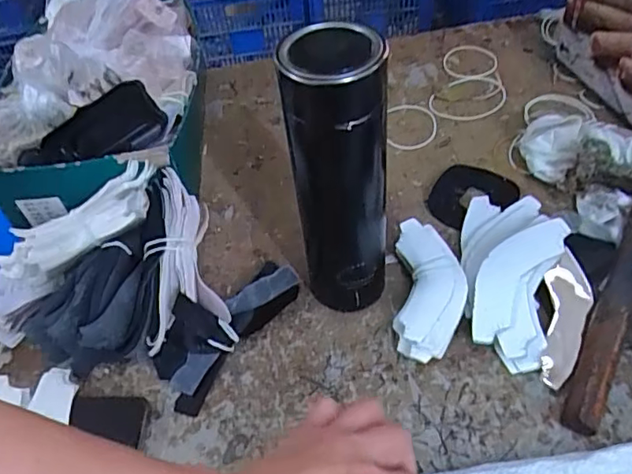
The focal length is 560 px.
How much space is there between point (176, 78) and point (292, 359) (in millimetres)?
291

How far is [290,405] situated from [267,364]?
0.132ft

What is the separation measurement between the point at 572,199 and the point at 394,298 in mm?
198

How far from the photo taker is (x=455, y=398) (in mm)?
407

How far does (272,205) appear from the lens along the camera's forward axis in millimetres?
547

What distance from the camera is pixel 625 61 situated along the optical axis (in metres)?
0.54

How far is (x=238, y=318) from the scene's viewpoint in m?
0.45

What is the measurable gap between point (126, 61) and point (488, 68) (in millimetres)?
414

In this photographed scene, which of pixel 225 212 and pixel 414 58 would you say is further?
pixel 414 58

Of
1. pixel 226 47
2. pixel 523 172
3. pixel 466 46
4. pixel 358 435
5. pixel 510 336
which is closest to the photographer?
pixel 358 435

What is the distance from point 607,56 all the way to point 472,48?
0.17m

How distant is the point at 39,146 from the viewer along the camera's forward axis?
0.49m

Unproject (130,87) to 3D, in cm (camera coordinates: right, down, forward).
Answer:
(-15.4, -12.4, 46.0)

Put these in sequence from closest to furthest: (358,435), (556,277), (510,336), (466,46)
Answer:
(358,435)
(510,336)
(556,277)
(466,46)

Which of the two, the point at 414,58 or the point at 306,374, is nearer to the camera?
the point at 306,374

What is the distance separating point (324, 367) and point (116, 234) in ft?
0.65

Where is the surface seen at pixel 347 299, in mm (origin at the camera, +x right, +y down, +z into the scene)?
(25, 51, 451)

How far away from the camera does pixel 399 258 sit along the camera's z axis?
49.2cm

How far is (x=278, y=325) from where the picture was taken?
460 millimetres

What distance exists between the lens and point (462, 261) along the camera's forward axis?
47.3cm

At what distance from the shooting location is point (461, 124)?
60.6 cm

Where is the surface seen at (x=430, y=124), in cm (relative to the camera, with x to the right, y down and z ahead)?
(12.6, -12.4, 61.2)

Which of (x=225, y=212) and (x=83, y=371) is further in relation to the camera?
(x=225, y=212)
